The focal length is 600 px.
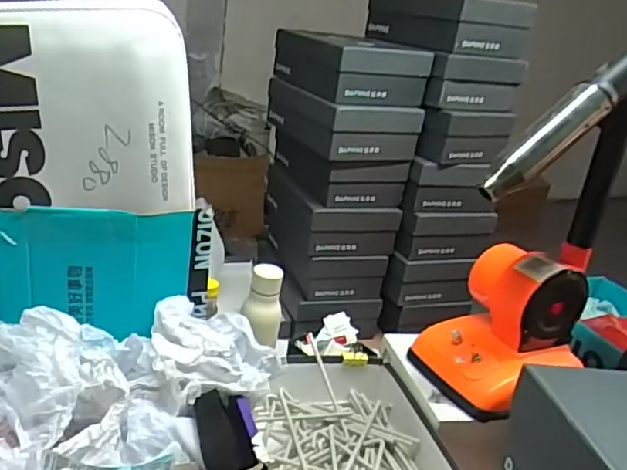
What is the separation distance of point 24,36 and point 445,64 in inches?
26.82

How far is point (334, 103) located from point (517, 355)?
1.583 feet

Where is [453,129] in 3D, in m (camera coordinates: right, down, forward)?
(0.237, -0.182, 1.063)

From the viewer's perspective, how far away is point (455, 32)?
1.04 metres

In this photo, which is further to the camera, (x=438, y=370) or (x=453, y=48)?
(x=453, y=48)

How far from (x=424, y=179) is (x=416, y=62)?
20.5 cm

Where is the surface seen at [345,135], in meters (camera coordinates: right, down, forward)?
(0.052, -0.168, 1.024)

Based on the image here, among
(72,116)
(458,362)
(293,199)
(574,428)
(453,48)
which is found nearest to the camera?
(574,428)

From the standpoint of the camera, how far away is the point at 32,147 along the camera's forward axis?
72.2 cm

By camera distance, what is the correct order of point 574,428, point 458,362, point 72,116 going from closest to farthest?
point 574,428
point 72,116
point 458,362

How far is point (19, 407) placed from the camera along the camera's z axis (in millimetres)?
641

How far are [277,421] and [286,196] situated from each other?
464 mm

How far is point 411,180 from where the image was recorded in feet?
3.67

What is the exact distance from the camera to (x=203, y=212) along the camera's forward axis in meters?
0.83

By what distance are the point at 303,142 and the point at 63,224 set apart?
19.98 inches

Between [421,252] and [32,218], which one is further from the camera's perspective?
[421,252]

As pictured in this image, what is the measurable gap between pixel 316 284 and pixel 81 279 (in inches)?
18.83

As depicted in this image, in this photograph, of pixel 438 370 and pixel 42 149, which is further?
pixel 438 370

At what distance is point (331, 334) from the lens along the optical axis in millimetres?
1112

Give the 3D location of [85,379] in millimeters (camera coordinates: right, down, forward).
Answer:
(-270, 172, 687)

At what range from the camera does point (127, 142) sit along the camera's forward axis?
0.75 metres

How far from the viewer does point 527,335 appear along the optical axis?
88.4 centimetres

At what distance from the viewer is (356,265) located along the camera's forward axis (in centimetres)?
115.7
